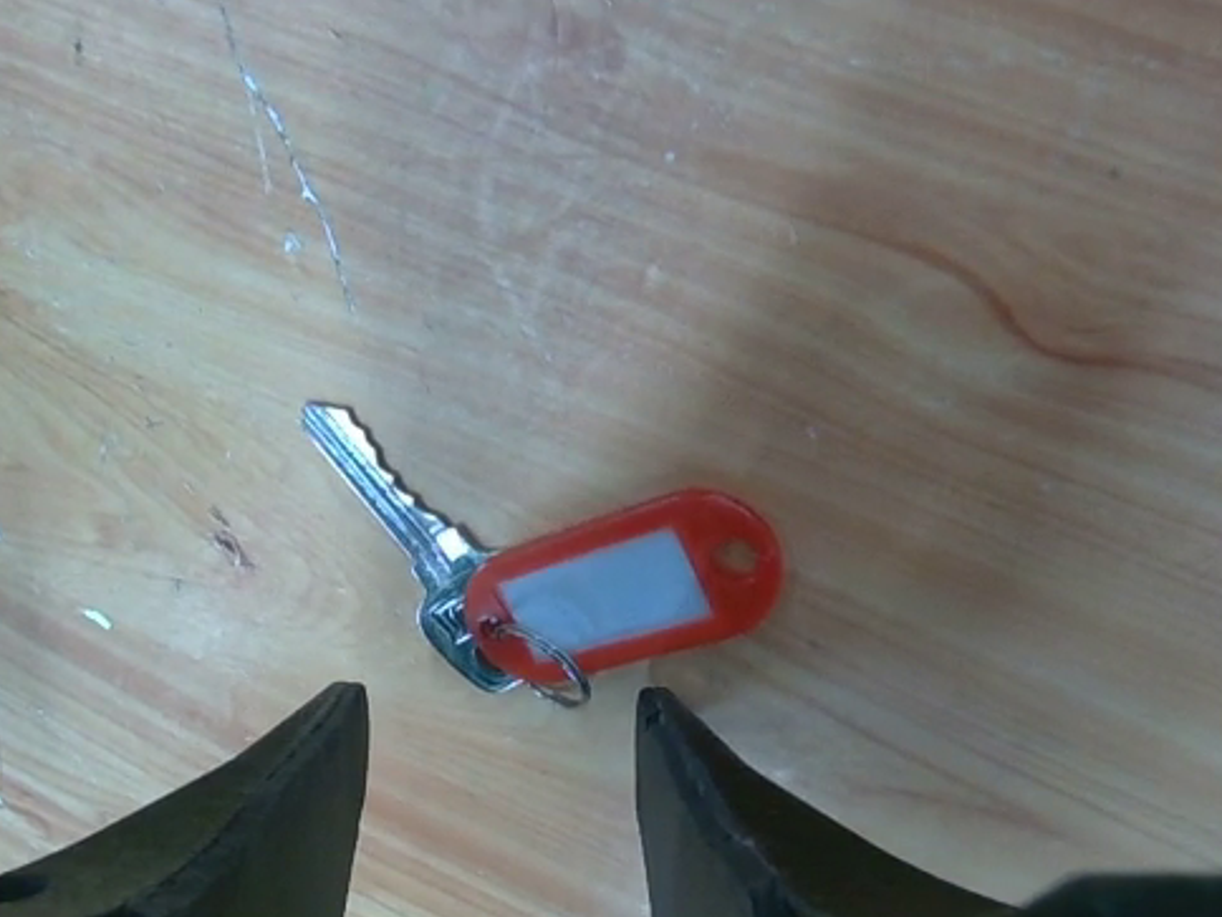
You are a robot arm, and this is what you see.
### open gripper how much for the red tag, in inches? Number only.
0.9

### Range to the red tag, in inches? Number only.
5.3

